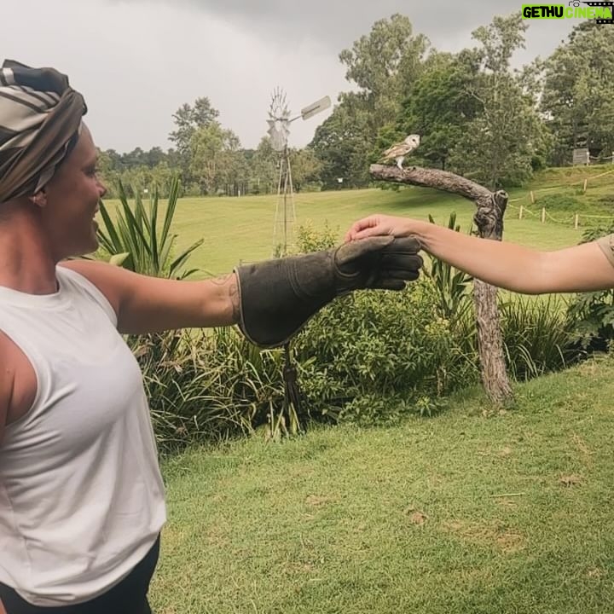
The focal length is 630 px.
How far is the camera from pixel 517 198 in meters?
13.0

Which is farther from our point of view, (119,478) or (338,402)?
(338,402)

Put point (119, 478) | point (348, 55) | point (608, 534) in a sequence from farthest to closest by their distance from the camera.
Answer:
1. point (348, 55)
2. point (608, 534)
3. point (119, 478)

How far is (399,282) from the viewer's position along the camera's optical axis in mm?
1395

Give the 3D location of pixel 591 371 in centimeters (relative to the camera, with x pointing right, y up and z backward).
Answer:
(185, -42, -409)

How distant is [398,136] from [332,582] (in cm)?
1071

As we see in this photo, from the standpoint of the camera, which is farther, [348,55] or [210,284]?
[348,55]

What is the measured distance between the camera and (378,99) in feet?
45.5

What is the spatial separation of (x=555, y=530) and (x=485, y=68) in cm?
1095

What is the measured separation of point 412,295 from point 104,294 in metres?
2.76

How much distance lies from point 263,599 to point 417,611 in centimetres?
50

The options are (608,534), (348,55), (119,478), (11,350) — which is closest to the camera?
(11,350)

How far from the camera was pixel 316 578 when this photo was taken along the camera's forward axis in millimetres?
2145

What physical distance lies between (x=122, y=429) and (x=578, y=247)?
1.02 m

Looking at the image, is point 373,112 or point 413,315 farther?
point 373,112

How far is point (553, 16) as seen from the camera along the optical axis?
19.3 feet

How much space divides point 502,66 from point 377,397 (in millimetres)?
9707

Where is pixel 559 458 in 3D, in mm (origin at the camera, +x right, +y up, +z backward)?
(1186, -710, -2947)

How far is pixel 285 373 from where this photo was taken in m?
3.37

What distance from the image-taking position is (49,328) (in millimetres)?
773

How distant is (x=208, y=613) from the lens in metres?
2.01

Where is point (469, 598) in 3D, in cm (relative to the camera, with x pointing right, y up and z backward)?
(51, -92, -199)

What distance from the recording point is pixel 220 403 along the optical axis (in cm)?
350
